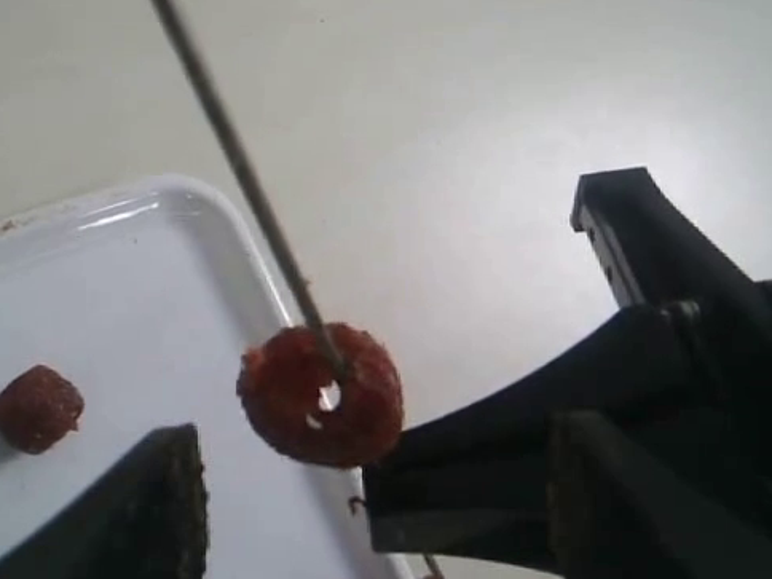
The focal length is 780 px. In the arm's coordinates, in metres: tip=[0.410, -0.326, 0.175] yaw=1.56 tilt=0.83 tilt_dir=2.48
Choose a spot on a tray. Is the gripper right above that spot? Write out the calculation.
Tray: pixel (137, 291)
Going straight down, the gripper lands at: (58, 482)
Gap right in the image ≈ 0.023 m
Gap up in the image ≈ 0.072 m
Image right, in the arm's axes = (cos(yaw), sin(yaw)) = (cos(1.56), sin(1.56)) = (0.011, 1.000)
Image up, in the arm's axes = (-sin(yaw), cos(yaw)) = (-1.000, 0.011)
Move = gap right * image right + gap up * image up = 0.023 * (0.011, 1.000) + 0.072 * (-1.000, 0.011) = (-0.072, 0.024) m
Goal = tip + move = (0.410, -0.326) + (-0.072, 0.024) = (0.338, -0.302) m
Length of the move = sqrt((-0.072)^2 + 0.024^2) = 0.076 m
Lined up (within 0.02 m)? 0.076 >= 0.02, so no
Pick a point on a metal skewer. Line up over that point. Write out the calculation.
Metal skewer: pixel (169, 16)
Going straight down, the gripper lands at: (58, 482)
Gap right in the image ≈ 0.028 m
Gap up in the image ≈ 0.198 m
Image right, in the arm's axes = (cos(yaw), sin(yaw)) = (cos(1.56), sin(1.56)) = (0.011, 1.000)
Image up, in the arm's axes = (-sin(yaw), cos(yaw)) = (-1.000, 0.011)
Move = gap right * image right + gap up * image up = 0.028 * (0.011, 1.000) + 0.198 * (-1.000, 0.011) = (-0.198, 0.030) m
Goal = tip + move = (0.410, -0.326) + (-0.198, 0.030) = (0.212, -0.296) m
Length of the move = sqrt((-0.198)^2 + 0.030^2) = 0.200 m
Already lined up (within 0.02 m)? 0.200 >= 0.02, so no
